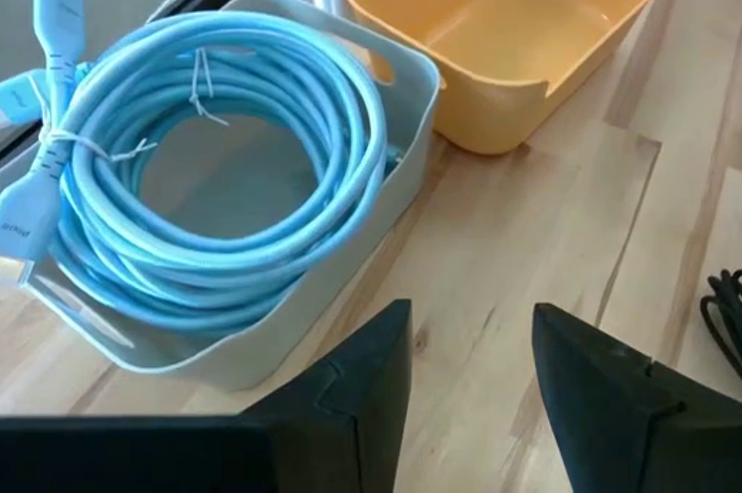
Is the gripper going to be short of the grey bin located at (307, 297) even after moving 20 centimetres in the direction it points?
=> no
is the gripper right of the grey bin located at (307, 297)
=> yes
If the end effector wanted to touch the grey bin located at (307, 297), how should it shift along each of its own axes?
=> left: 7.0 centimetres, then down: 4.6 centimetres, then forward: 10.4 centimetres
